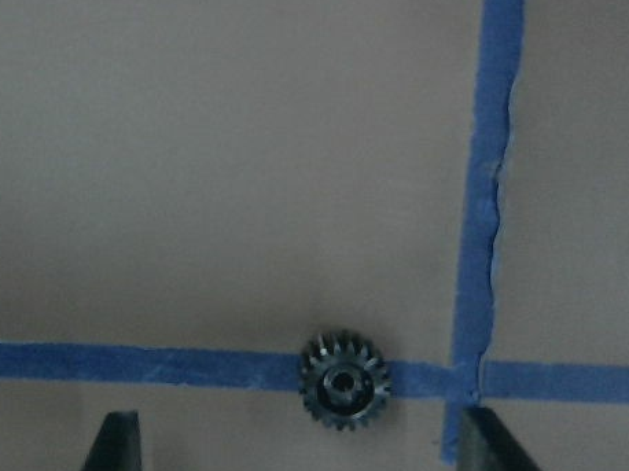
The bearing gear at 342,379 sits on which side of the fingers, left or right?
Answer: right
